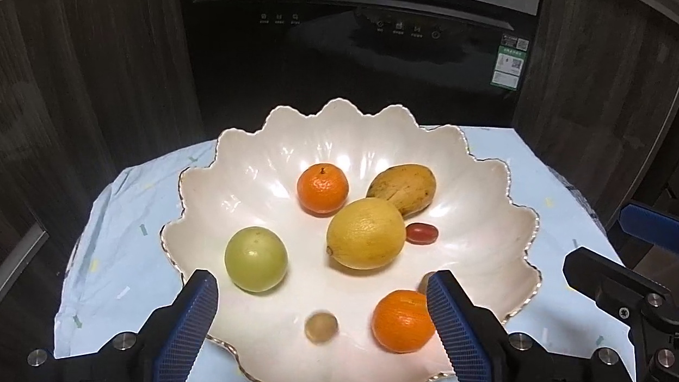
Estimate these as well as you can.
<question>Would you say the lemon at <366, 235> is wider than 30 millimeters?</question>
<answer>yes</answer>
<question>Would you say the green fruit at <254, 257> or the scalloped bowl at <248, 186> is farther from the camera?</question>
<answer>scalloped bowl</answer>
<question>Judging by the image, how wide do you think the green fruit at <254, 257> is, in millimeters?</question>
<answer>46</answer>
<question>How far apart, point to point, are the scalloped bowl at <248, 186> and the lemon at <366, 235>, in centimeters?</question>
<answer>12.5</answer>
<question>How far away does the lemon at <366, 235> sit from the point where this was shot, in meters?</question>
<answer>0.237</answer>
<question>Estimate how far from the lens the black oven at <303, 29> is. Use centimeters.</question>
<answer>48.8</answer>
